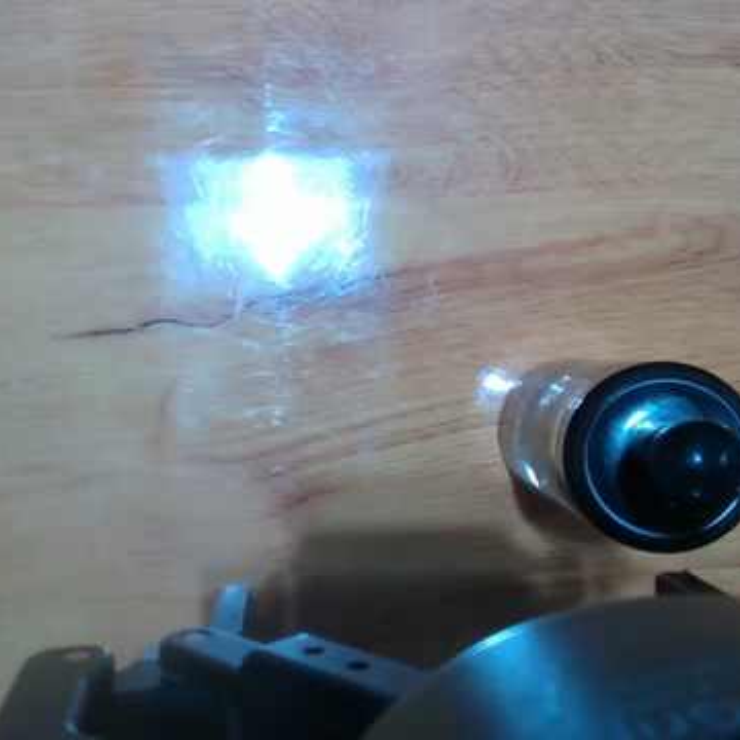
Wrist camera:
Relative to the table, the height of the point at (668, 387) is 116 mm.
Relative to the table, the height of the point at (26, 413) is 0 mm.
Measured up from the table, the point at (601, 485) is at 117 mm.
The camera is 427 mm above the table.
